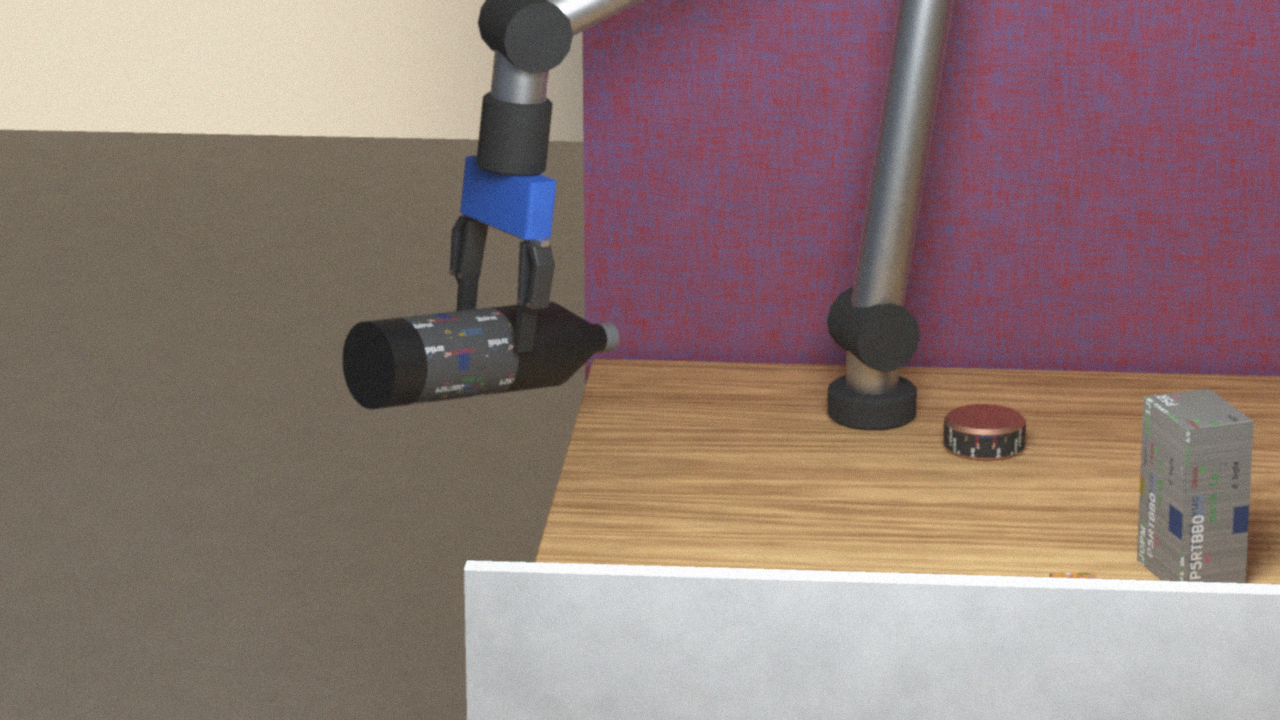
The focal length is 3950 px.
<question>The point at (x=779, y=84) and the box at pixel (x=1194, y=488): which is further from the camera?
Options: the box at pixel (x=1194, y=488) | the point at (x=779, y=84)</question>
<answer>the point at (x=779, y=84)</answer>
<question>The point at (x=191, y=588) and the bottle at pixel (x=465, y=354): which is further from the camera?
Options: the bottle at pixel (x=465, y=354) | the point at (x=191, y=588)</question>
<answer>the point at (x=191, y=588)</answer>
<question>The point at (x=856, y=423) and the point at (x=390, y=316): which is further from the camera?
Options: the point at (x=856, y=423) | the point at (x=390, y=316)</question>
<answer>the point at (x=390, y=316)</answer>
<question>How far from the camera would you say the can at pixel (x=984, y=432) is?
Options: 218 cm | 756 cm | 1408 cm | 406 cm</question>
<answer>406 cm</answer>
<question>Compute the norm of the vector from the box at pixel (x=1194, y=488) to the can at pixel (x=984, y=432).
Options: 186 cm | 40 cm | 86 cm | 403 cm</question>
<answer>40 cm</answer>
